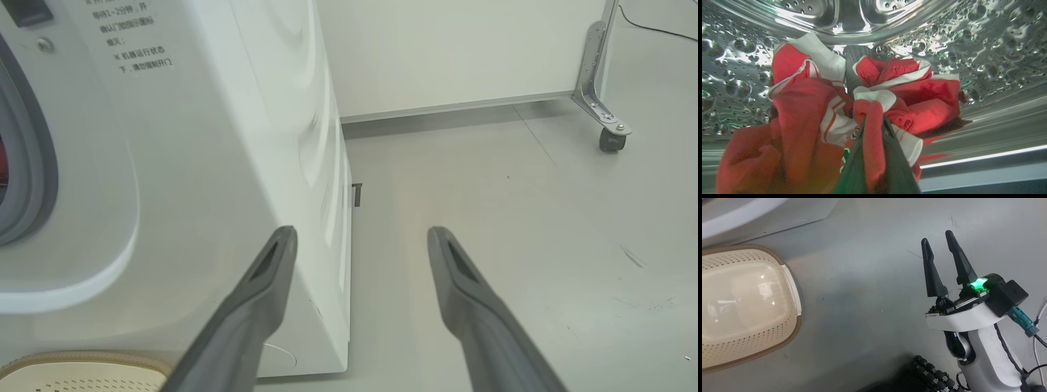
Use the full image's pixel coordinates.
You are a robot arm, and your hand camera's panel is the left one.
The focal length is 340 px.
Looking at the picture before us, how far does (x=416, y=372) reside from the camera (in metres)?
0.407

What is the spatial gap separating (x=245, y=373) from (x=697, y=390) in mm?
520

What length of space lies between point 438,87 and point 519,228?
37.5cm

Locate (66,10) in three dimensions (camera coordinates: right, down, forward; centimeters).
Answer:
(-13.8, -9.1, 15.9)

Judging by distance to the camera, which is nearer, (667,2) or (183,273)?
(183,273)

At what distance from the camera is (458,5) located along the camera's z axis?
0.656 metres

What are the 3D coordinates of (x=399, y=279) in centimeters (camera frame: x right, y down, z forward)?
(7.8, 13.0, 51.9)

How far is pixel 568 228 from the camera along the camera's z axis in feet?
1.797

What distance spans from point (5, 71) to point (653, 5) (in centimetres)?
198.2

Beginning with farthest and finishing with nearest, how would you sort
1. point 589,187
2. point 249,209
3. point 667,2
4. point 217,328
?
1. point 667,2
2. point 589,187
3. point 249,209
4. point 217,328

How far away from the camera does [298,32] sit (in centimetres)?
35.7

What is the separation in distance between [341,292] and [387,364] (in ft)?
0.359

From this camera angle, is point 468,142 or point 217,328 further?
point 468,142

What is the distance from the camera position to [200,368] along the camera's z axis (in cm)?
6.0

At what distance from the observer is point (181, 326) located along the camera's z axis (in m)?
0.321

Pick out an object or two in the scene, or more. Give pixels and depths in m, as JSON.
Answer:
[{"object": "pale wall panel", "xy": [458, 28], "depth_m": 0.685}, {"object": "grey gasket", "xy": [44, 165], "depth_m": 0.218}, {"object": "washing machine", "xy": [221, 130], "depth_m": 0.186}, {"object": "caster", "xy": [608, 138], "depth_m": 0.673}]

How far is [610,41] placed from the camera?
0.696 m

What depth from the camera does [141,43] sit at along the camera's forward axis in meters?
0.156
